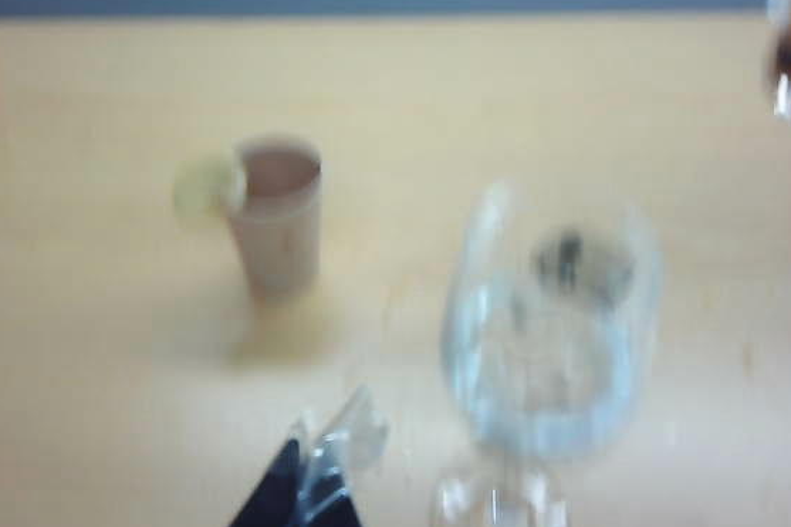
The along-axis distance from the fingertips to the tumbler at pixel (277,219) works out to 29 cm.
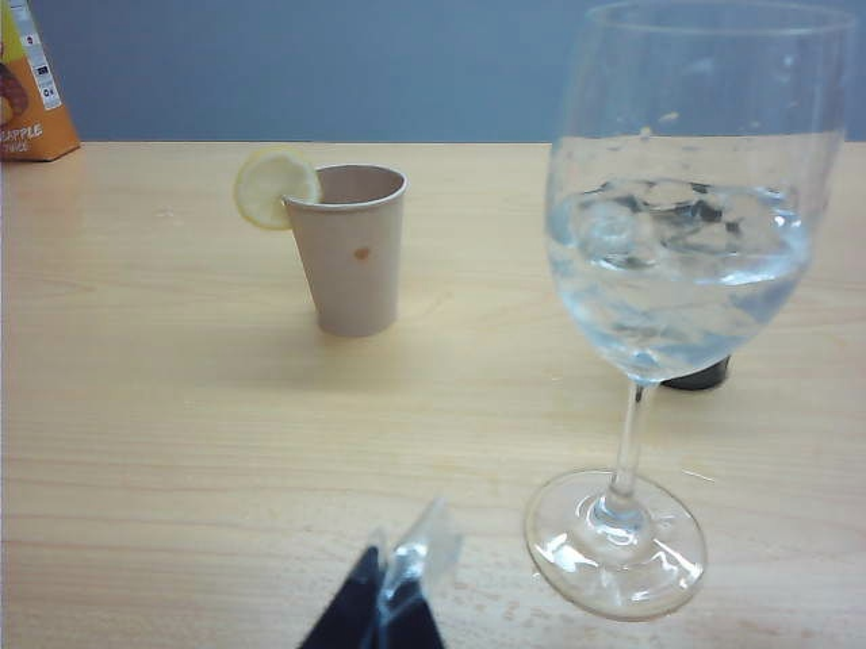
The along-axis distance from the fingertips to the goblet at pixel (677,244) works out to 9 cm.
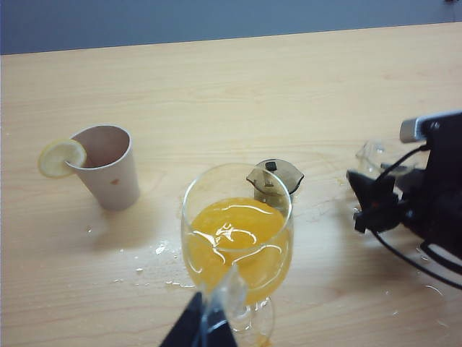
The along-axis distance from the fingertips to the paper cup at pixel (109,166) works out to 25 cm.
